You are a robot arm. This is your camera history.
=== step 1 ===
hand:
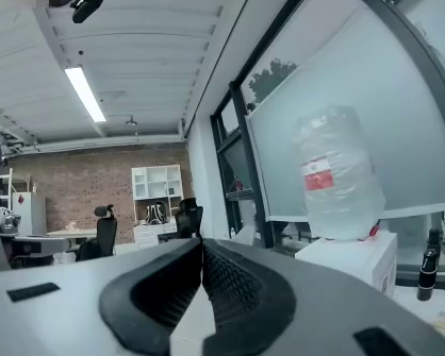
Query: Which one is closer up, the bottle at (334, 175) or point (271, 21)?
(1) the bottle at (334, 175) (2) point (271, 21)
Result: 1
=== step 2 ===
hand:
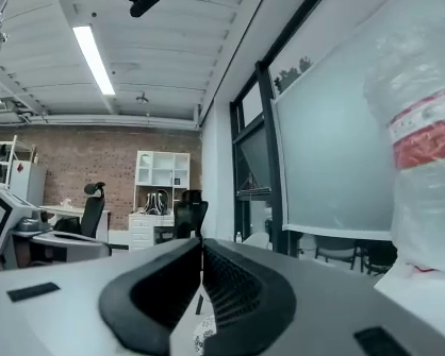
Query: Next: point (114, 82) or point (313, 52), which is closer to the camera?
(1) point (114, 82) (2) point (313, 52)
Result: 2
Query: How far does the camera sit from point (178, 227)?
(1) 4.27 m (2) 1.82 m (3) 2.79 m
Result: 2
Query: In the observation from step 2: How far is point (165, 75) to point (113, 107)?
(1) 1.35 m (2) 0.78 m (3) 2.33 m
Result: 1
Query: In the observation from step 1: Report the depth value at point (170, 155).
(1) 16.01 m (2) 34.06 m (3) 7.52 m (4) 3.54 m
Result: 4
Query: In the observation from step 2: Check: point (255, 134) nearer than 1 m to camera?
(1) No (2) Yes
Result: 1
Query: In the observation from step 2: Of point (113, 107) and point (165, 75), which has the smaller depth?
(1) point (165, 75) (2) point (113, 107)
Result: 1
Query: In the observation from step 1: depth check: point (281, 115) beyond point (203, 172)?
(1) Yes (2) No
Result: 2
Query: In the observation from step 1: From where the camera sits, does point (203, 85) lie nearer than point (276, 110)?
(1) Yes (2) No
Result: 2
